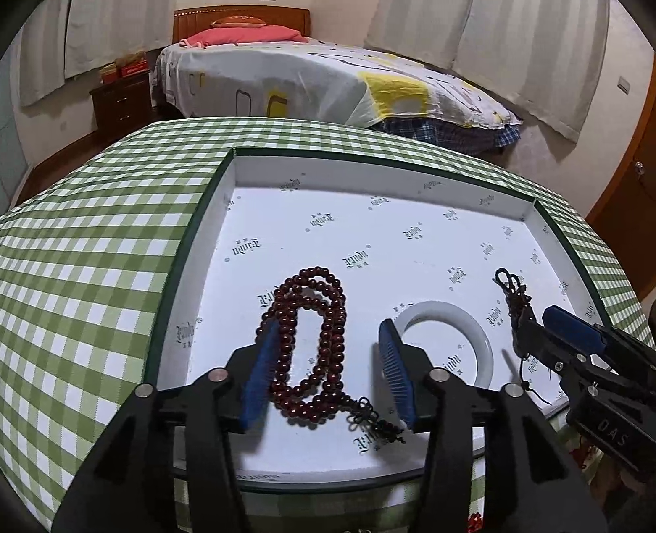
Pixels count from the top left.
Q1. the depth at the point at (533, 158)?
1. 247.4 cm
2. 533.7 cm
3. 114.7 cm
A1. 3

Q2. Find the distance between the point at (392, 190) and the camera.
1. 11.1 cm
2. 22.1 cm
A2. 2

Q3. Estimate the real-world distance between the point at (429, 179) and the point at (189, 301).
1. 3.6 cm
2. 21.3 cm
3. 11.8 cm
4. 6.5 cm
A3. 2

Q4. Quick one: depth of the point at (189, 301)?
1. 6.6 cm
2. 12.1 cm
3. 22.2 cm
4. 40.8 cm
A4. 2

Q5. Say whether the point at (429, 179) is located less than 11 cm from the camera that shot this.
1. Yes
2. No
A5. 2

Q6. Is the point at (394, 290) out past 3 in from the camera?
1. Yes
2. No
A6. 1

